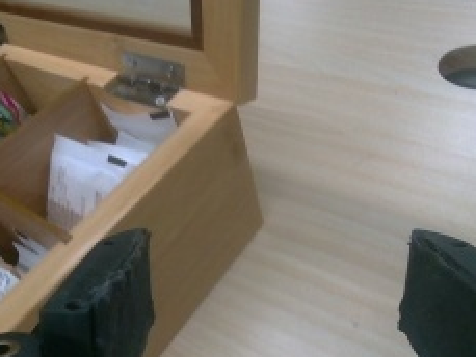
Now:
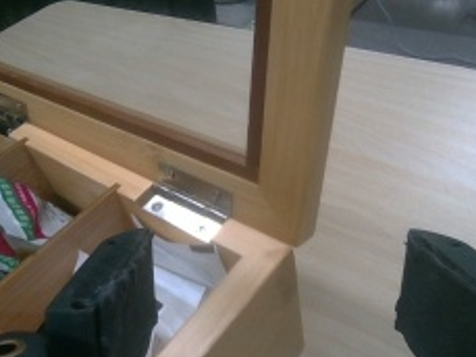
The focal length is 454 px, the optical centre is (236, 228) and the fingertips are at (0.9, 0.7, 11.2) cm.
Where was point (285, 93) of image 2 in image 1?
out of view
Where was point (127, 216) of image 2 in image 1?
[97, 105]
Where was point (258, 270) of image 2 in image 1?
[205, 120]
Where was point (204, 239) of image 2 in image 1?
[161, 106]
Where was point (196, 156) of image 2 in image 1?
[151, 38]
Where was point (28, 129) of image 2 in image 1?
[6, 47]
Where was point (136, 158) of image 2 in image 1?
[102, 54]
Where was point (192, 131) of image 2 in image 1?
[147, 20]
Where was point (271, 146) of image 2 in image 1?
[209, 12]
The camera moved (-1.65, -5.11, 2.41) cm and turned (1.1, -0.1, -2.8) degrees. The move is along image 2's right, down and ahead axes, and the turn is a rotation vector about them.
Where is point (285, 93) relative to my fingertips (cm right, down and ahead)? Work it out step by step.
Same point in image 1: out of view, so can't triangulate
Depth ≈ 13.0 cm
Right of the camera = (x - centre x) × depth / focal length = (285 - 236) × 13.0 / 454 = 1.4 cm
Down from the camera = (y - centre y) × depth / focal length = (93 - 228) × 13.0 / 454 = -3.9 cm
Offset = (right, down, depth) - fingertips = (1.4, -3.9, 13.0) - (0.9, 0.7, 11.2) = (0.5, -4.6, 1.8) cm
Between the fingers? no
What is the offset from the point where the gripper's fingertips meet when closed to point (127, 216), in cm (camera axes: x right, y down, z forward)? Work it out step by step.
Same point in image 1: (97, 105)
Lens distortion: small
With the camera's turn undone = (97, 105) rotated by (-1.1, 0.1, 2.8) degrees = (105, 108)
Shift in y = 108 - 216 = -108 px
Pixels from centre = 108 - 228 = -120 px
Depth = (focal length × move down - pixels from centre × move ahead) / shift = (454 × (-5.11) - (-120) × 2.41) / (-108) = (-2319.94 - (-289.2)) / (-108) = -2030.74 / (-108) = 18.8 cm
Right of the camera = (x - centre x) × depth / focal length = (127 - 236) × 18.8 / 454 = -4.5 cm
Down from the camera = (y - centre y) × depth / focal length = (216 - 228) × 18.8 / 454 = -0.5 cm
Offset = (right, down, depth) - fingertips = (-4.5, -0.5, 18.8) - (0.9, 0.7, 11.2) = (-5.4, -1.2, 7.6) cm
Between the fingers? no
